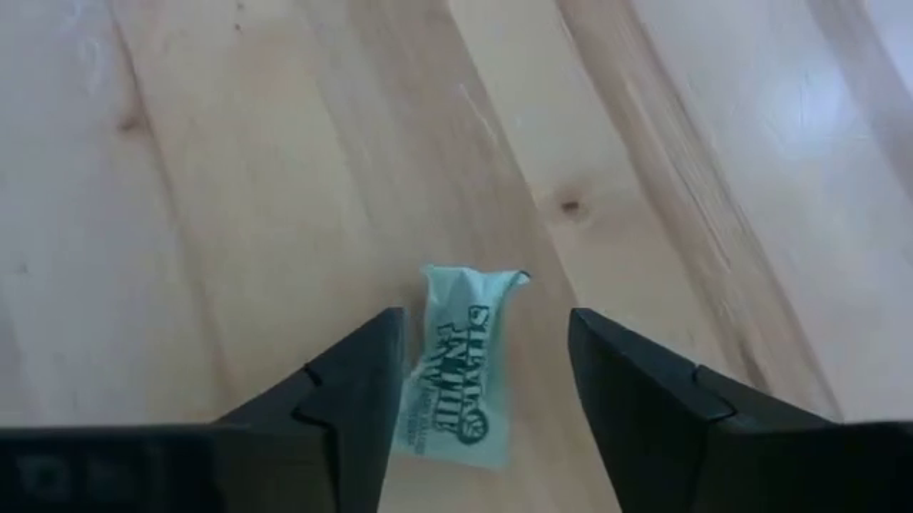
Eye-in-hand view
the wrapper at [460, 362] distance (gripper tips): 13 mm
